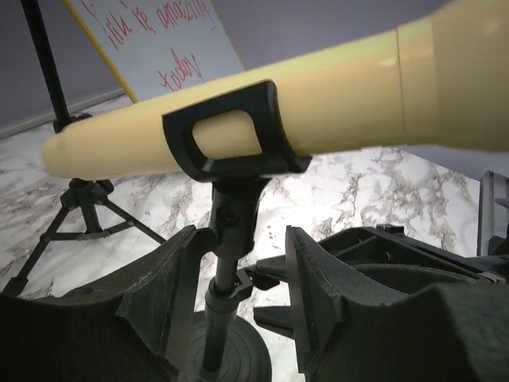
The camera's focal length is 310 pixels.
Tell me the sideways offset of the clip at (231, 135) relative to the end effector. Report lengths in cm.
0.2 cm left

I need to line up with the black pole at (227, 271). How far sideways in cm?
1.0 cm left

